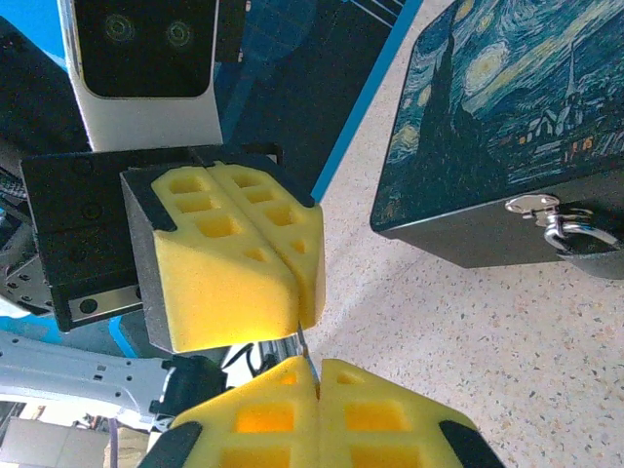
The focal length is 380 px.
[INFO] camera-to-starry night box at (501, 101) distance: 192 millimetres
